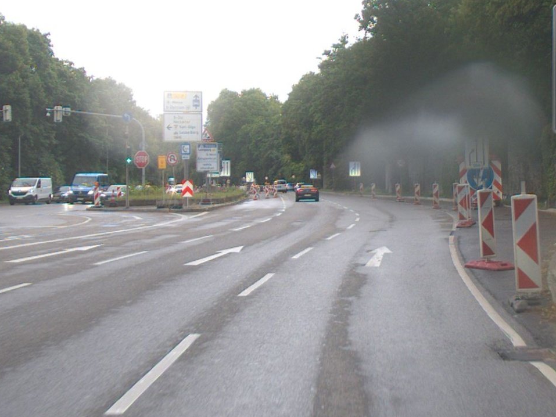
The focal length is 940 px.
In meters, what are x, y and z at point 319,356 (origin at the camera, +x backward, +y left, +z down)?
(-7.97, -0.36, 1.20)

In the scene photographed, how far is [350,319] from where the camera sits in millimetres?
9892

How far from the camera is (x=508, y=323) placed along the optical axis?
9.44m

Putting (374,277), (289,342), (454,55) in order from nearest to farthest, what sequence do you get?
(289,342) < (374,277) < (454,55)

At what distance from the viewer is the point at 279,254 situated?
1857cm

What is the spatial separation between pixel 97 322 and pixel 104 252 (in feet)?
30.6

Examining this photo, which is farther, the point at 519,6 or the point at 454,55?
the point at 454,55

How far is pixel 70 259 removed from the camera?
17.1 m

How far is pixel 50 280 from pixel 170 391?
7.54m

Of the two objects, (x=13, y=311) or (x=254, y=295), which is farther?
(x=254, y=295)

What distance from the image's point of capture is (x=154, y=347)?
332 inches

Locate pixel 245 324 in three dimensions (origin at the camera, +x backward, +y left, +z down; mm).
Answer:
(-9600, 320, 1116)

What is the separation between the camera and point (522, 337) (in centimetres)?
858

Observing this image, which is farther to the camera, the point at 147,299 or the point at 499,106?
the point at 499,106

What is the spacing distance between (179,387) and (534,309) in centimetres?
517

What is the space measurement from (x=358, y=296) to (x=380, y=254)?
6.23 metres

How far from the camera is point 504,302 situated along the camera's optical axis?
1106 centimetres

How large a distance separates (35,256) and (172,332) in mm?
9180

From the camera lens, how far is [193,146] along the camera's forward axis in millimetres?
51269

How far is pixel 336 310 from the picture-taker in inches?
413

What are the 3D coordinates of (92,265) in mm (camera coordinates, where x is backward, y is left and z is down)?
(-16043, 3090, 900)

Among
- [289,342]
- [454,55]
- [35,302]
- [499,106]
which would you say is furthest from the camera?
[454,55]

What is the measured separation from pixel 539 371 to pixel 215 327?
134 inches
